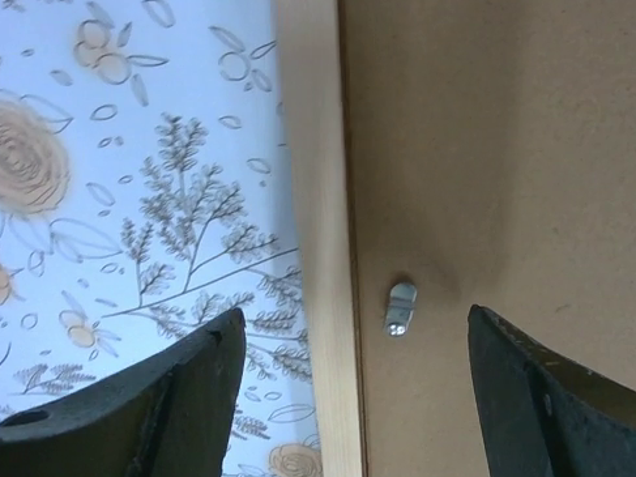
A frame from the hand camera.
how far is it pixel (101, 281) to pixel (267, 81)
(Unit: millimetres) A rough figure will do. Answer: Approx. 99 millimeters
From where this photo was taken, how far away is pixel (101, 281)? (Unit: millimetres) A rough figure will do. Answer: Approx. 193 millimeters
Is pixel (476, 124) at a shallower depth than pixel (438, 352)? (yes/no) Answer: Yes
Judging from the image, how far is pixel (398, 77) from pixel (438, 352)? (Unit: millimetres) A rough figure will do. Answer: Approx. 93 millimeters
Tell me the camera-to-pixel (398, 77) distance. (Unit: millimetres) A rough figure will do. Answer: Approx. 140 millimeters
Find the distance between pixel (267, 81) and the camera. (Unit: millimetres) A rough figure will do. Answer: Approx. 148 millimeters
